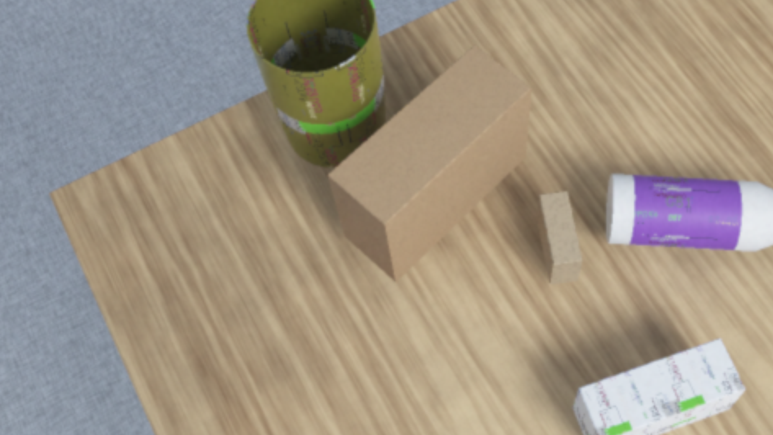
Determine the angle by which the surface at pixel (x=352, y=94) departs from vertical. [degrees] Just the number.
1
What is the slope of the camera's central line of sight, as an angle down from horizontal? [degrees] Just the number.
64
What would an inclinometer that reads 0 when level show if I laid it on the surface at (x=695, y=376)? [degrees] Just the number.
0
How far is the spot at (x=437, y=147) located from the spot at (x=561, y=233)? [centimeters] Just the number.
11.5
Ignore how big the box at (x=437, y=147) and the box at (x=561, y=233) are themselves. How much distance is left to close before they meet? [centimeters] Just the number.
4.2
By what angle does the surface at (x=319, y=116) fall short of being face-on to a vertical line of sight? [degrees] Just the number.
88
